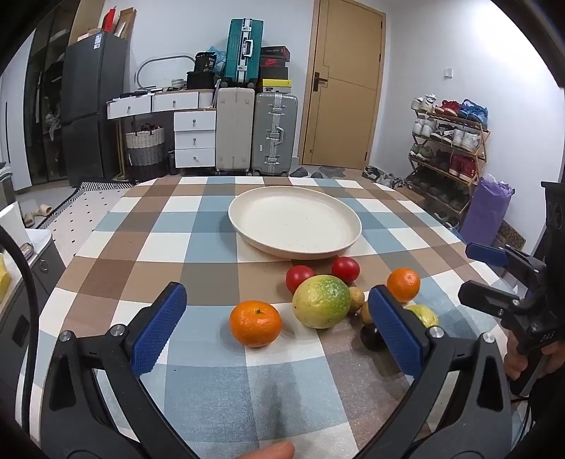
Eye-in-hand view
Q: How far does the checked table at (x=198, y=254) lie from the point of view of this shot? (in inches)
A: approx. 10.1 in
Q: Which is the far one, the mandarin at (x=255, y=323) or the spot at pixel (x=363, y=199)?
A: the spot at pixel (x=363, y=199)
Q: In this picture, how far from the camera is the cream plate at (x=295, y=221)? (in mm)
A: approx. 343 mm
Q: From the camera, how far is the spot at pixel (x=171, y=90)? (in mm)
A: approx. 1391 mm
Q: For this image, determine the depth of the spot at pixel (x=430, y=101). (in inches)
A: approx. 46.5 in
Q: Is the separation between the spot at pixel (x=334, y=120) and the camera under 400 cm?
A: yep
